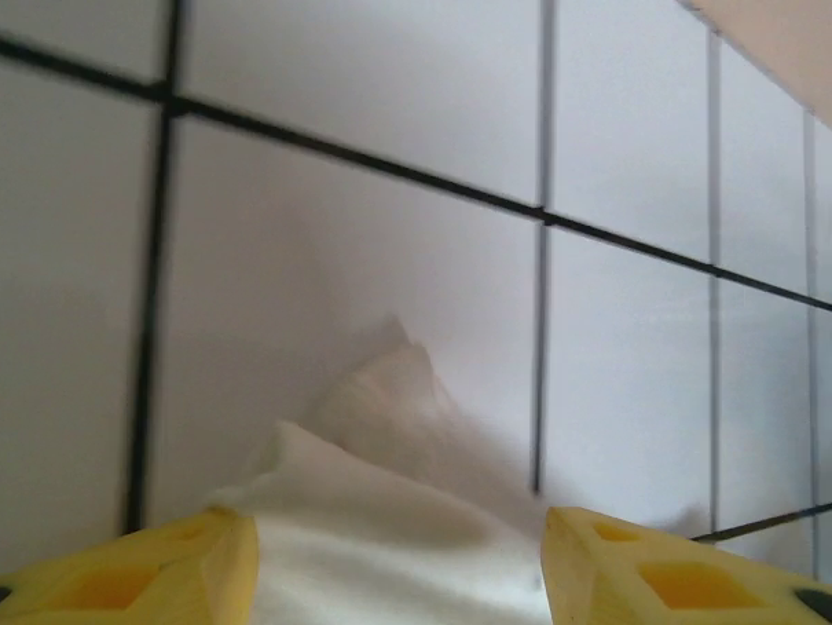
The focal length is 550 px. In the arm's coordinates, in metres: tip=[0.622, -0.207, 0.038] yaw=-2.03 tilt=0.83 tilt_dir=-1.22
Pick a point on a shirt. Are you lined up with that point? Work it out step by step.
Shirt: pixel (365, 454)
Where the gripper would land if lowered straight down: (342, 513)
Offset right in the image ≈ 0.007 m
Offset up in the image ≈ 0.010 m
Image right, in the arm's axes = (cos(yaw), sin(yaw)) = (cos(-2.03), sin(-2.03)) = (-0.443, -0.896)
Image up, in the arm's axes = (-sin(yaw), cos(yaw)) = (0.896, -0.443)
Move = offset right * image right + offset up * image up = 0.007 * (-0.443, -0.896) + 0.010 * (0.896, -0.443) = (0.006, -0.011) m
New position = tip + move = (0.622, -0.207) + (0.006, -0.011) = (0.628, -0.218) m
Length of the move = sqrt(0.006^2 + (-0.011)^2) = 0.013 m
Lined up (within 0.02 m)? 0.013 < 0.02, so yes
